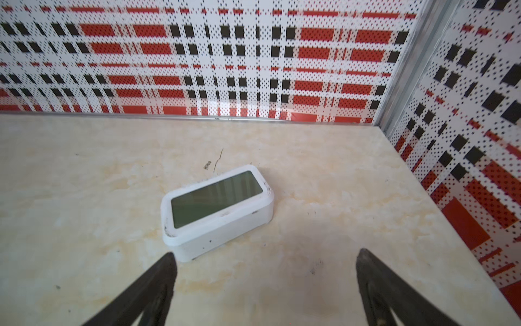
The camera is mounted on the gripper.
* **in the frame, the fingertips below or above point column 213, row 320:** above
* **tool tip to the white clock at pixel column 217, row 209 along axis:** 107 millimetres
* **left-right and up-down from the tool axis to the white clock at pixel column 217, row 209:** 55 millimetres left, 58 millimetres down
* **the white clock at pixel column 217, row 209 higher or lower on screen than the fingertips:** higher
